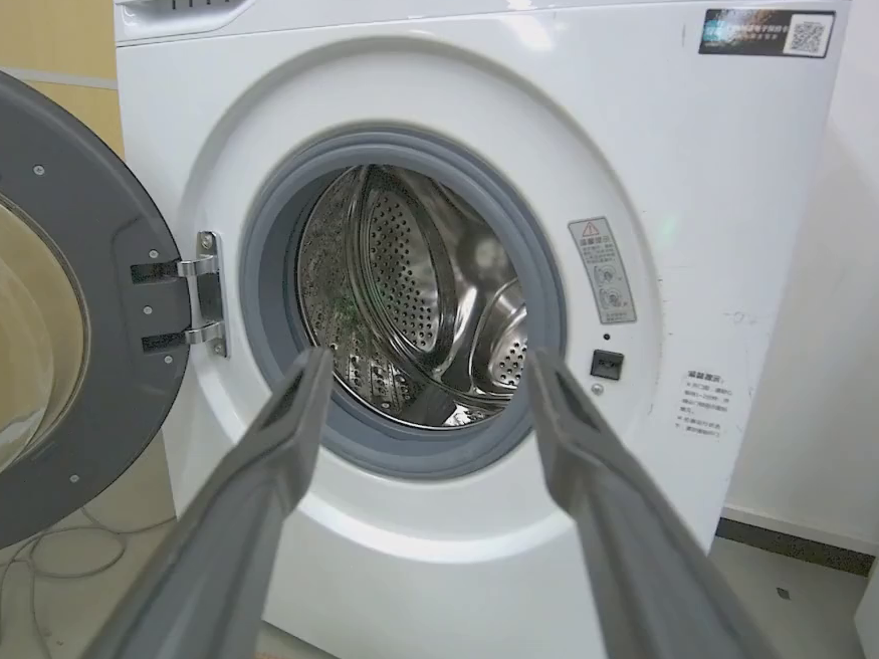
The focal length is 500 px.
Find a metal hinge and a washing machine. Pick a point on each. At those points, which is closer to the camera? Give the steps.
Metal hinge: at (201, 271), depth ≈ 51.1 cm
Washing machine: at (464, 171), depth ≈ 38.2 cm
Depths: 38.2 < 51.1
Answer: washing machine
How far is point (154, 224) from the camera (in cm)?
46.8
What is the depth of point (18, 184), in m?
0.397
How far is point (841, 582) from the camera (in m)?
0.780
